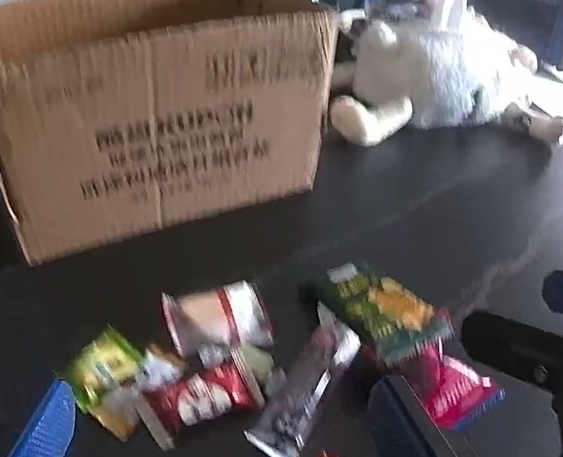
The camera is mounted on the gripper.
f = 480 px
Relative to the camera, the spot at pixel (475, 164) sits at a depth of 0.461 m.
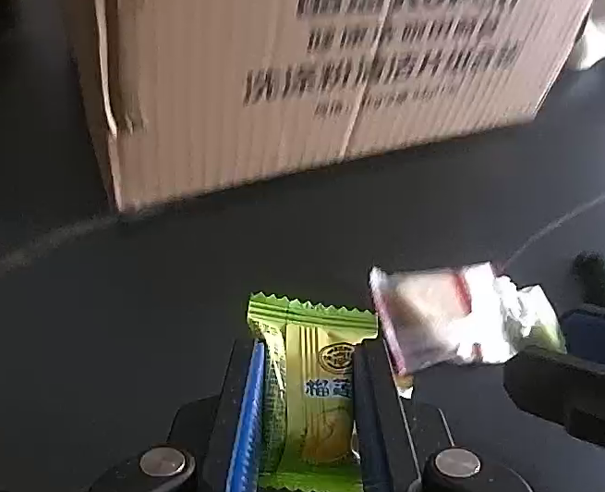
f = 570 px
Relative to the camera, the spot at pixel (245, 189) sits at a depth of 0.243 m.
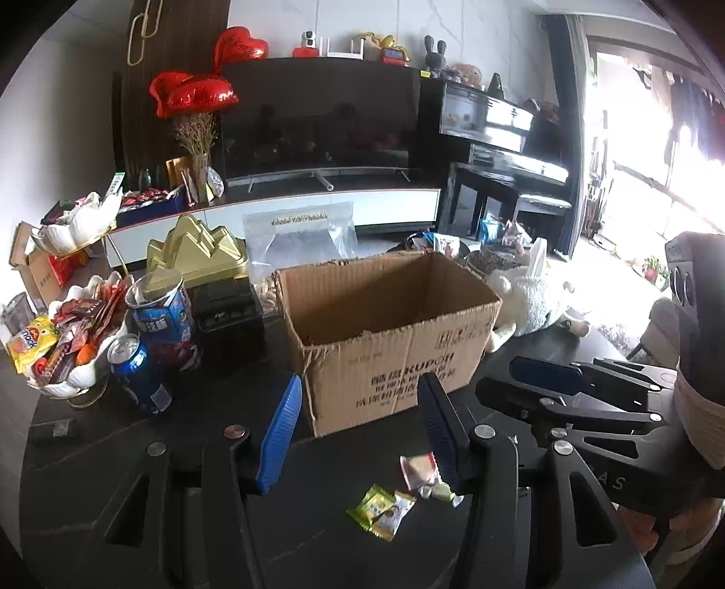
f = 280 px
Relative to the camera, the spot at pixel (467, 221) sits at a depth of 1.974 m.
